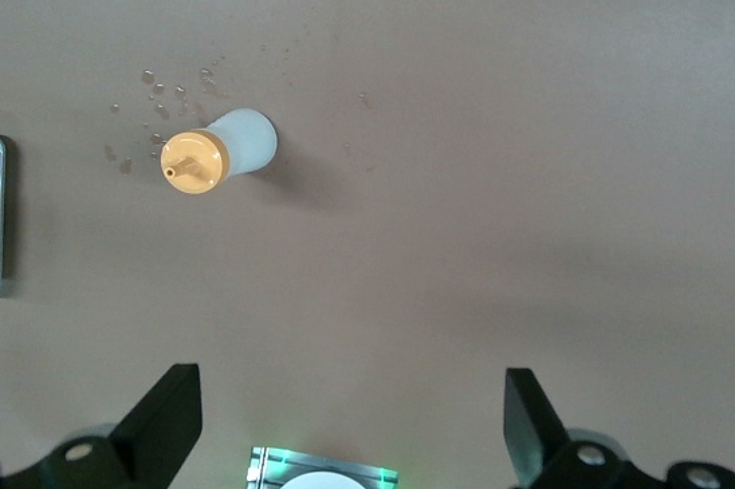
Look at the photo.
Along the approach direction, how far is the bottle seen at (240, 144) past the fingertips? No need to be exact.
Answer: 13 inches
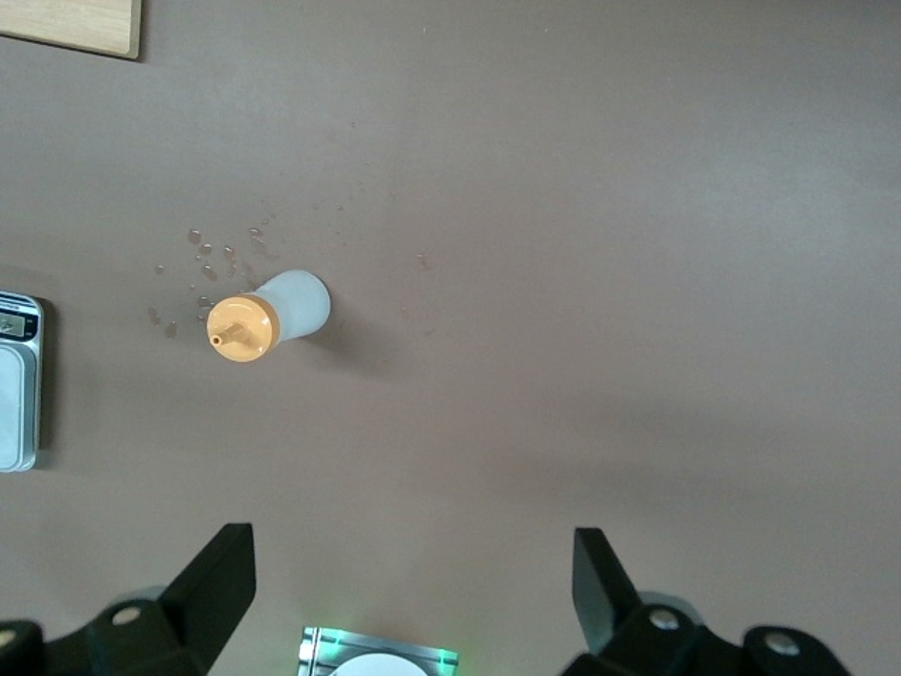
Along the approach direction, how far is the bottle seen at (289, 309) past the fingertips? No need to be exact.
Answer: 13 inches
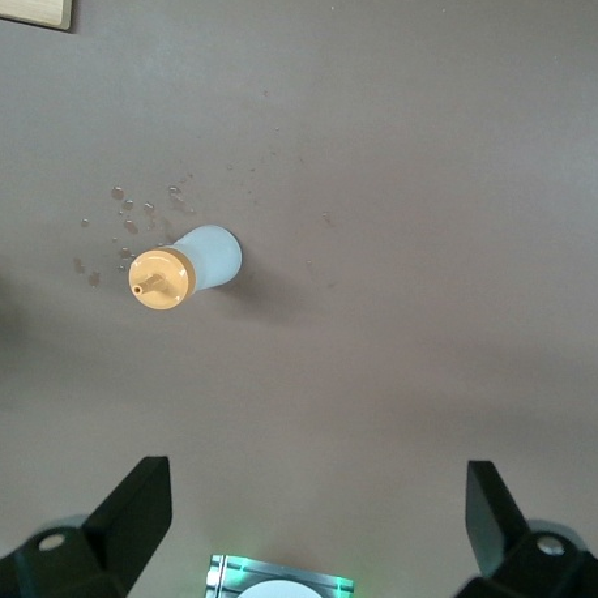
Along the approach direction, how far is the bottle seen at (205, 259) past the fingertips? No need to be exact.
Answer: 13 inches
